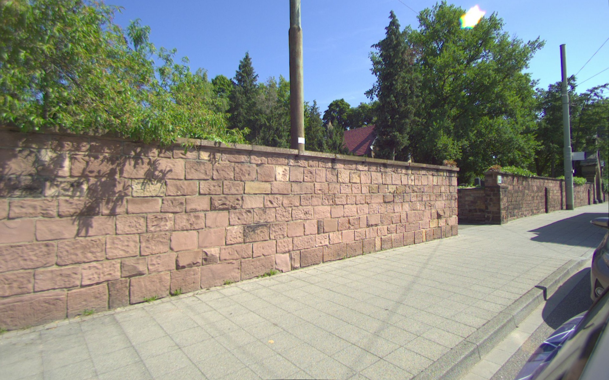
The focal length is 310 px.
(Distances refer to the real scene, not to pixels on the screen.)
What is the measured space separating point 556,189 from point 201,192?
22058mm

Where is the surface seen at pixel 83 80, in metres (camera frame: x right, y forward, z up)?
(-2.30, 3.34, 1.08)

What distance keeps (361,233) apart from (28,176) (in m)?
5.21

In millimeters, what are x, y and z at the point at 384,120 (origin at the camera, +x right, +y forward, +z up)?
(4810, 18096, 3639)

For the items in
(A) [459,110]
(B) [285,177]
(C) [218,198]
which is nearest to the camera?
(C) [218,198]

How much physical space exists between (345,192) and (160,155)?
3454 mm

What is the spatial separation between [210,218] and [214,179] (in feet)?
1.70

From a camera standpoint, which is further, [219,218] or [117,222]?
[219,218]

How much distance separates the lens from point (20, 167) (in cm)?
305

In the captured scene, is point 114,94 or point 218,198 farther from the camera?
point 218,198

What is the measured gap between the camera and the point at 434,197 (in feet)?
27.6

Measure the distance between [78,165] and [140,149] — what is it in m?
0.64

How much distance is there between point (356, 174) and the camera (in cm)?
634

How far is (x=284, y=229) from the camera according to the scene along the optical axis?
5.10 meters

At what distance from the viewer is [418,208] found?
7827mm

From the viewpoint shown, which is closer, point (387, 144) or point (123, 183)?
point (123, 183)

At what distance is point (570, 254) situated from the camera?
6.70m

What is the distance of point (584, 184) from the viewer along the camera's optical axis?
24970mm

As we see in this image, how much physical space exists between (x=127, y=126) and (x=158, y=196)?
898 millimetres

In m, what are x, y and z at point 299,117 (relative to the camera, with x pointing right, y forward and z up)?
(-0.03, 7.03, 1.49)

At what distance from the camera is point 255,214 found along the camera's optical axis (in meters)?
4.77

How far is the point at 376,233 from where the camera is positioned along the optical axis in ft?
22.0

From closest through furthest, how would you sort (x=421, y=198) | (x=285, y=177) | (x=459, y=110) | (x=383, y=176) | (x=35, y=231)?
1. (x=35, y=231)
2. (x=285, y=177)
3. (x=383, y=176)
4. (x=421, y=198)
5. (x=459, y=110)
